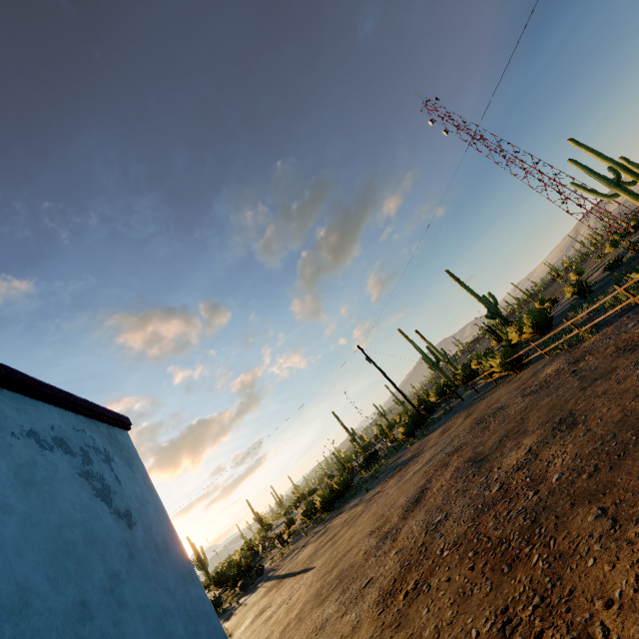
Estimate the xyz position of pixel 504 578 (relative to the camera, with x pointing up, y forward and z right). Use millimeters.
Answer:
(-2990, 3688, 2138)

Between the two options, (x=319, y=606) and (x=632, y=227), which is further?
(x=632, y=227)

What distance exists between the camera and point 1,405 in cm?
319

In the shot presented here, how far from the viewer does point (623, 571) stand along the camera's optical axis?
262 cm

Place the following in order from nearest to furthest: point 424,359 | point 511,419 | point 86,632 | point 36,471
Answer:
point 86,632 < point 36,471 < point 511,419 < point 424,359

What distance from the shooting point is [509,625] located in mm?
3055

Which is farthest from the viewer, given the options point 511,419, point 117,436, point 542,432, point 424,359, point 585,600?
point 424,359

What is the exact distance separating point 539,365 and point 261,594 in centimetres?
1709

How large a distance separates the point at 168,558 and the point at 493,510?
4.90 meters

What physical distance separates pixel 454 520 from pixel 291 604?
7.14m

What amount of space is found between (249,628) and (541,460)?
12.2 m

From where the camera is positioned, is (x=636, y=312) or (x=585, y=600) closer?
(x=585, y=600)

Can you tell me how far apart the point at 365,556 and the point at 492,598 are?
18.3ft

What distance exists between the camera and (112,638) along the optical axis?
2676 mm

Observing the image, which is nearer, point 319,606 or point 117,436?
point 117,436

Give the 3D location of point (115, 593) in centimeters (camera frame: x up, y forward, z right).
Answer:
(-259, 302, -193)

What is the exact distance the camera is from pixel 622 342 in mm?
8102

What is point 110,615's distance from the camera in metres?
2.80

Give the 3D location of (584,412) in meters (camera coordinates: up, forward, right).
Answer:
(-1.70, 5.82, 4.83)

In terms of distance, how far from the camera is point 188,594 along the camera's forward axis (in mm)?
4160

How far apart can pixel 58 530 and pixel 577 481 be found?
582cm

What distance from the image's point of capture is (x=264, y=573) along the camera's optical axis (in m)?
21.8

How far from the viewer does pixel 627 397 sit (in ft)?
16.8
